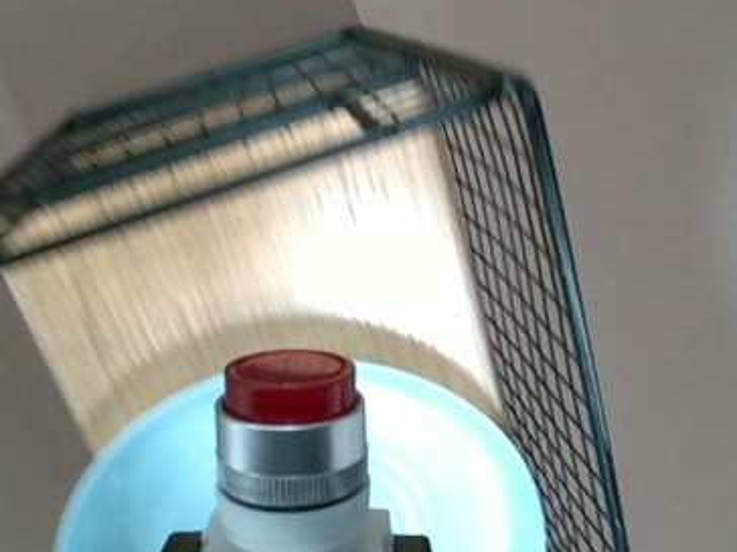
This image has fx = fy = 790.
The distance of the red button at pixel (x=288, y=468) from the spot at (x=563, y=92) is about 13.7 inches.
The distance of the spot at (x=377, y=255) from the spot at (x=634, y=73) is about 9.1 inches.
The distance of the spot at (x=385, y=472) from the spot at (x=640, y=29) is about 10.9 inches.
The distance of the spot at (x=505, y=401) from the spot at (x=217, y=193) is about 5.5 inches.
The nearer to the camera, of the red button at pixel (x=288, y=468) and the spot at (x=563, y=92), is the red button at pixel (x=288, y=468).
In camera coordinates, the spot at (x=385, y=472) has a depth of 11.8 inches.
